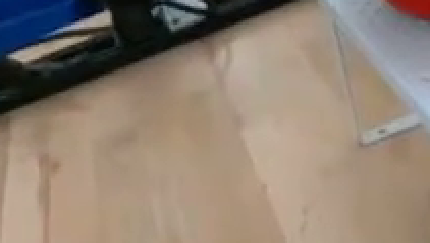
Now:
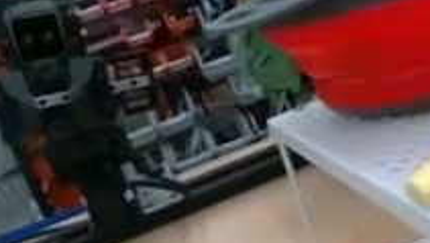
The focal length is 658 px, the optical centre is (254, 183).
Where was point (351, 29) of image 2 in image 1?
out of view
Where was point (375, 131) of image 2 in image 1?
out of view
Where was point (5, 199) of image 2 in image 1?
out of view
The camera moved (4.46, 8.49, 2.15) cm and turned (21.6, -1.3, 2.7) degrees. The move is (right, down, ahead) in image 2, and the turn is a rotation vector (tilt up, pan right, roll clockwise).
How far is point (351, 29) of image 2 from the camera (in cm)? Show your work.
Same point in image 1: out of view, so can't triangulate
Depth ≈ 32.0 cm
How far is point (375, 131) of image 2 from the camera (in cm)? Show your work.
Same point in image 1: out of view, so can't triangulate
Depth ≈ 35.0 cm
